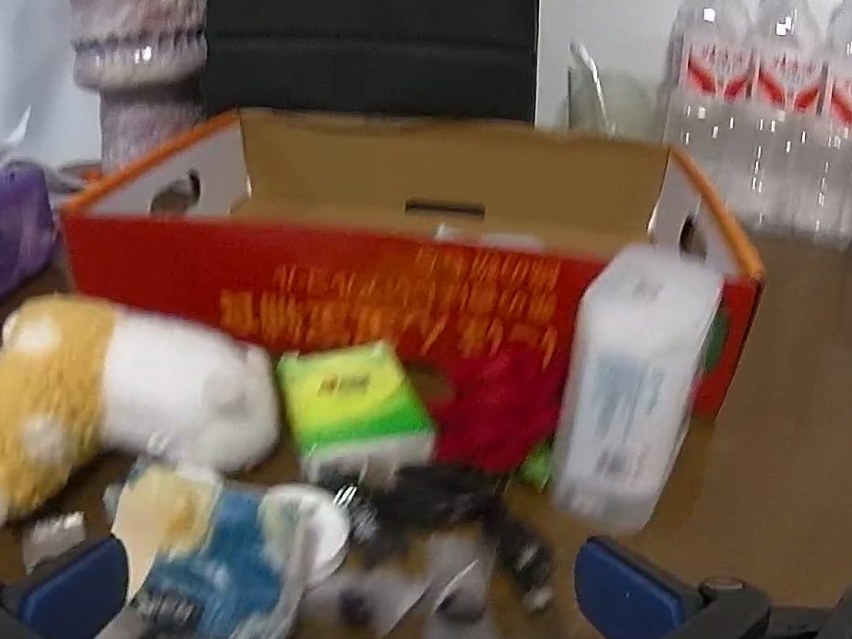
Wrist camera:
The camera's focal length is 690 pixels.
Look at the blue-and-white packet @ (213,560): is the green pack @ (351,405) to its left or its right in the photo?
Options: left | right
right
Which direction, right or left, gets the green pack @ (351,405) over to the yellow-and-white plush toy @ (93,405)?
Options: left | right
left
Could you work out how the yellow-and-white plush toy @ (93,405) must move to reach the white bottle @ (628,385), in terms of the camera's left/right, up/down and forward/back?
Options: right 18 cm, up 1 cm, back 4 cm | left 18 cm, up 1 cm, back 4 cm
right 18 cm, up 1 cm, back 4 cm
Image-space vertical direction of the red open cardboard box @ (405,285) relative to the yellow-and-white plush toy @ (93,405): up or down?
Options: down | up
up
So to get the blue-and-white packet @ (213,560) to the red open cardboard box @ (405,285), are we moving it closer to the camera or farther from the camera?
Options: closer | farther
farther
